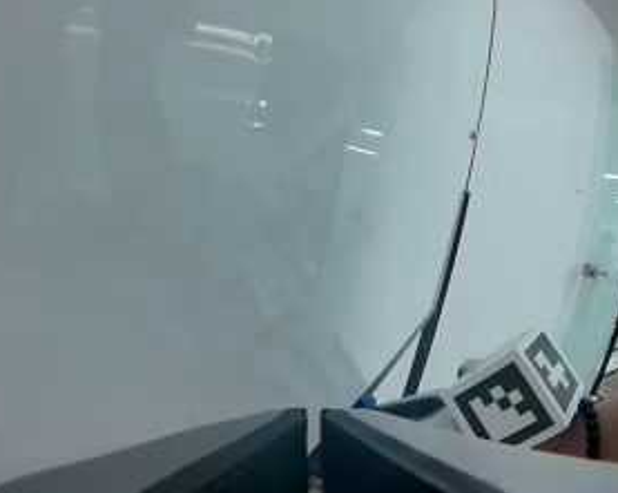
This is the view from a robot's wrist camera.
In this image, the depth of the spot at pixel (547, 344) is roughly 0.23 metres.
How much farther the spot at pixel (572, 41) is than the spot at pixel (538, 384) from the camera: 1.04 metres.
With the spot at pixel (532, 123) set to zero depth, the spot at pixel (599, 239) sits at 0.31 metres.
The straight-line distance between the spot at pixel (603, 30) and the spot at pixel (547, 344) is 2.29 metres.
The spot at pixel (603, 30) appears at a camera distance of 1.34 metres.
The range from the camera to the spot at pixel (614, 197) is 1.52 metres.
